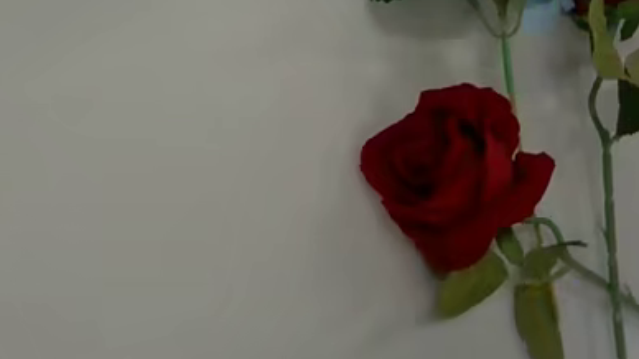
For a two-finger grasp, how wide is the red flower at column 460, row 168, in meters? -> 0.079 meters
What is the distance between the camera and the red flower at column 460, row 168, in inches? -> 12.1 inches
